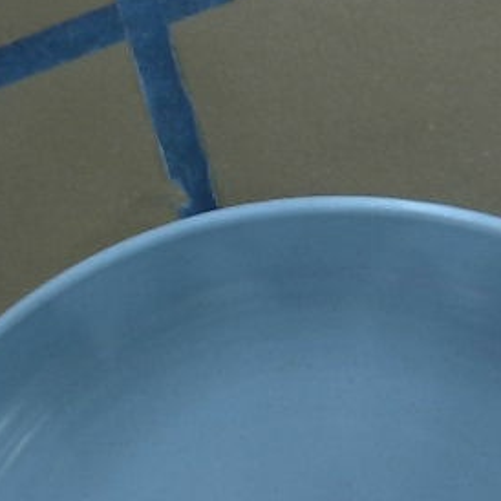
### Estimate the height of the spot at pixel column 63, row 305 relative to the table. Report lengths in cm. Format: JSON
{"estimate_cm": 2.3}

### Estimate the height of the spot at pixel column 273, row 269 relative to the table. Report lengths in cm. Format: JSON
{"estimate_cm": 1.6}

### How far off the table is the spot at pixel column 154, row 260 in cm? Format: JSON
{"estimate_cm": 2.3}

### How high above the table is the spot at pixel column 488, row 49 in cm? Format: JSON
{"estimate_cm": 0.0}

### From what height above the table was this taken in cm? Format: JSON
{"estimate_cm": 17.5}

